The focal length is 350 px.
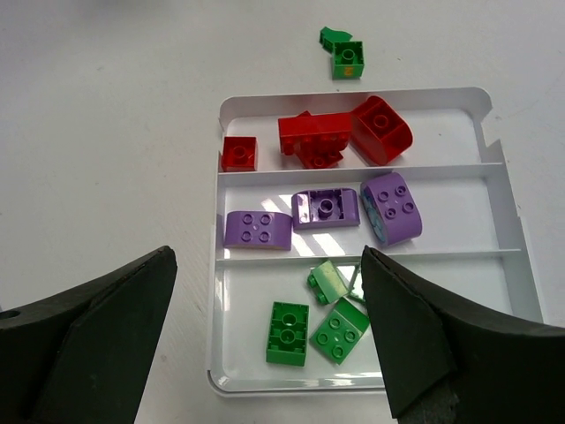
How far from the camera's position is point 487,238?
324mm

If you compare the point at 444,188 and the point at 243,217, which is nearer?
the point at 243,217

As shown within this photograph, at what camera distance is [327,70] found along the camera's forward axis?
0.387m

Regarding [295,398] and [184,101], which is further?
[184,101]

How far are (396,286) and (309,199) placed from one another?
0.214 metres

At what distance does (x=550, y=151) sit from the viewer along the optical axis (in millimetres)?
351

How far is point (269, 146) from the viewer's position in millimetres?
360

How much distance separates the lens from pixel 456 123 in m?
0.359

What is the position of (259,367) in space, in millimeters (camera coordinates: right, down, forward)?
(-21, 131, 300)

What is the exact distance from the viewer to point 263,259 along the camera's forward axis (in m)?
0.311

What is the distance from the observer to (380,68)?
0.385 metres

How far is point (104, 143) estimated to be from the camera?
14.64 inches

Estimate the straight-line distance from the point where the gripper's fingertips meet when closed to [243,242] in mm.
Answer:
164

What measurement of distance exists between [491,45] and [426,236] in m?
0.243

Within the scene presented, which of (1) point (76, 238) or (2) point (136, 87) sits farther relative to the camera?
(2) point (136, 87)

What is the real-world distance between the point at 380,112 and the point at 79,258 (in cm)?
32.5

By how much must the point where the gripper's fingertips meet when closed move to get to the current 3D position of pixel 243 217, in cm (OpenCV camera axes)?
(-3.0, -1.6, 16.5)

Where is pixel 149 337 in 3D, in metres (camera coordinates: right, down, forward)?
(-0.047, 0.042, 0.120)

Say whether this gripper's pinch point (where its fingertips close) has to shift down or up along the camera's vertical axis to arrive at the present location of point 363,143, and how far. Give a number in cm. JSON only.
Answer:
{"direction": "up", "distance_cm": 8.9}

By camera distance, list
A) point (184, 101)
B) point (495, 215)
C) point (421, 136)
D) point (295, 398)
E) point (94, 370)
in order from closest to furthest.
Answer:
point (94, 370) < point (295, 398) < point (495, 215) < point (421, 136) < point (184, 101)

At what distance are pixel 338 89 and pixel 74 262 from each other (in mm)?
327

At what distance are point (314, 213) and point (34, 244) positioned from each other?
11.07 inches

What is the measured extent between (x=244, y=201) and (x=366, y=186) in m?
0.119

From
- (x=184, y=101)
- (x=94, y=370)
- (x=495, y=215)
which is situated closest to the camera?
(x=94, y=370)

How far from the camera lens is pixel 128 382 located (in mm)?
104

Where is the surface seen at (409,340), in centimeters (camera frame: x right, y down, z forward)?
(3.5, 3.4, 9.6)

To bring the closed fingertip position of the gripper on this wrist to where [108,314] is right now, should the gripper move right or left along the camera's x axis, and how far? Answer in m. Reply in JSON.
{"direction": "left", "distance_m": 0.040}
